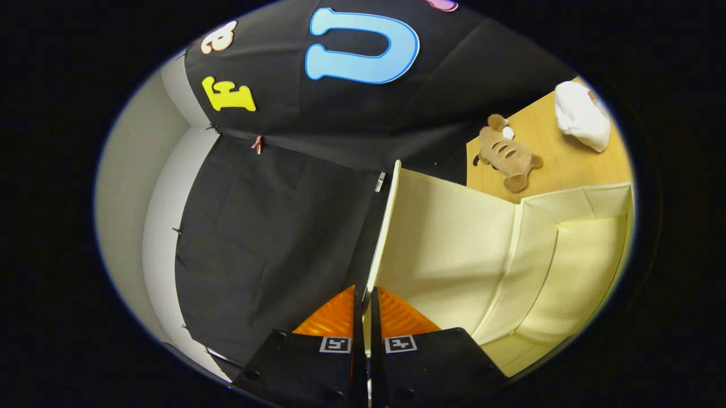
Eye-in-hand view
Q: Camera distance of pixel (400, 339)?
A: 6.6 centimeters, roughly.
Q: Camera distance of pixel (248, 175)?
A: 82.7 centimeters, roughly.
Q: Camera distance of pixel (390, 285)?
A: 15.7 centimeters, roughly.
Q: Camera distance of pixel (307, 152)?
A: 88.2 centimeters, roughly.
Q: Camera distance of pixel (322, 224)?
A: 80.3 centimeters, roughly.
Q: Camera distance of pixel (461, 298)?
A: 17.0 centimeters, roughly.
